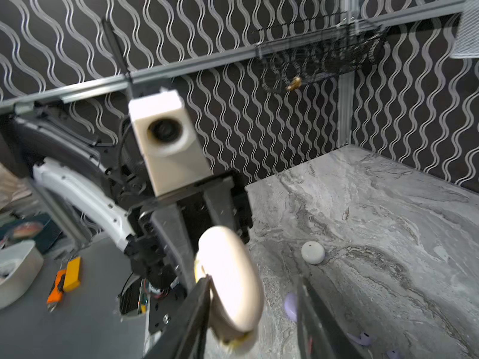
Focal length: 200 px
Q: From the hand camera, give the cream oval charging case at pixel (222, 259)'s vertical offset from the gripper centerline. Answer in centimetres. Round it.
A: Up 1 cm.
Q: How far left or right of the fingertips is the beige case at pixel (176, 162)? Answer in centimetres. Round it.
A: Left 6 cm.
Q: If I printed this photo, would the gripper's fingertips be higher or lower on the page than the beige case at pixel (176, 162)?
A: Lower.
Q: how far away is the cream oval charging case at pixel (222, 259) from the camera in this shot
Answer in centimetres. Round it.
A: 10 cm.
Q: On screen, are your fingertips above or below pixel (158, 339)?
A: Above.
